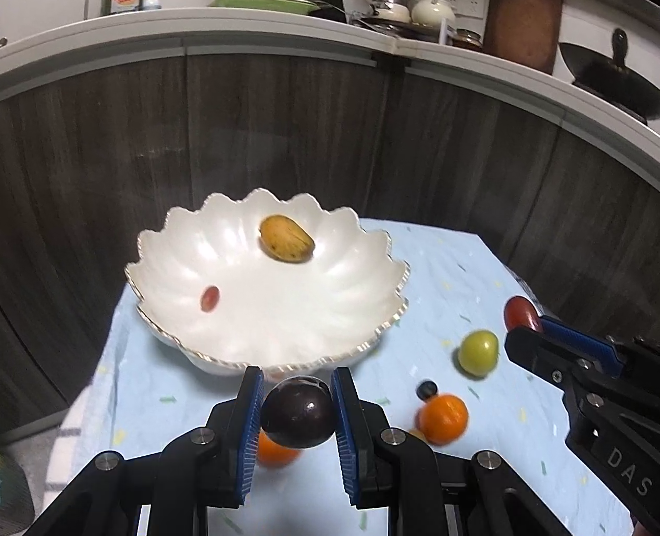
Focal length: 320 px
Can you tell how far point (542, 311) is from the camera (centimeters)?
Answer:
41.9
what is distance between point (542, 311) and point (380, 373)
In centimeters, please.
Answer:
31.2
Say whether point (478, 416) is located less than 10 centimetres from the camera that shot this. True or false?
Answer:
False.
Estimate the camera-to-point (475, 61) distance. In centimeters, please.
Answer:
44.2
